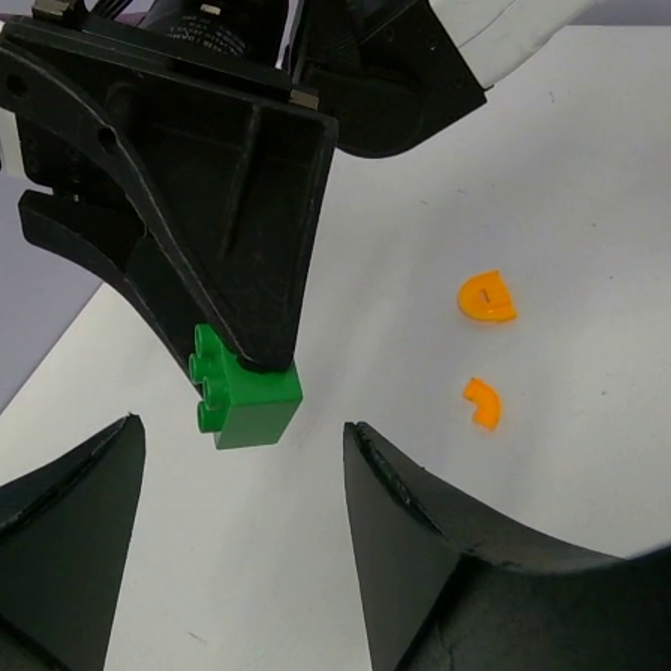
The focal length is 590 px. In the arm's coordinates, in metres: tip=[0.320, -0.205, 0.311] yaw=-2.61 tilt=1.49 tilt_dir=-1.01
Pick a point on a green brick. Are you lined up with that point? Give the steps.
Green brick: at (249, 402)
Spot straight below the gripper: (405, 636)
Offset right in the picture ≈ 0.004 m
Offset up in the picture ≈ 0.006 m
Picture right, in the arm's axes = (cos(yaw), sin(yaw)) = (cos(-2.61), sin(-2.61)) = (-0.862, -0.507)
Picture up, in the arm's axes = (-sin(yaw), cos(yaw)) = (0.507, -0.862)
Move = offset right × picture right + offset up × picture up = 0.004 × (-0.862, -0.507) + 0.006 × (0.507, -0.862) = (0.000, -0.007) m
New position = tip + move = (0.320, -0.205) + (0.000, -0.007) = (0.320, -0.212) m
Length of the move = √(0.000² + (-0.007)²) = 0.007 m
Lined up (within 0.02 m)? 0.007 < 0.02, so yes
